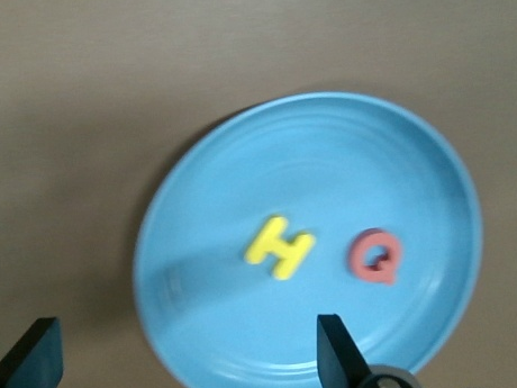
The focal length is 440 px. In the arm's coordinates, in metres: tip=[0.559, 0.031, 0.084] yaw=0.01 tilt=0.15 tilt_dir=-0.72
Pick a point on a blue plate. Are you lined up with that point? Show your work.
Blue plate: pixel (342, 165)
Spot straight below the gripper: (180, 238)
Error right in the image: about 0.094 m
Error up in the image: about 0.037 m
Image right, in the arm's axes = (cos(yaw), sin(yaw)) = (cos(0.01), sin(0.01)) = (1.000, 0.010)
Image up, in the arm's axes = (-sin(yaw), cos(yaw)) = (-0.010, 1.000)
Move = error right * image right + error up * image up = 0.094 * (1.000, 0.010) + 0.037 * (-0.010, 1.000) = (0.094, 0.038) m
Target = tip + move = (0.559, 0.031) + (0.094, 0.038) = (0.653, 0.069) m
Distance to move = sqrt(0.094^2 + 0.038^2) = 0.101 m
Lined up (within 0.02 m)? 0.101 >= 0.02, so no
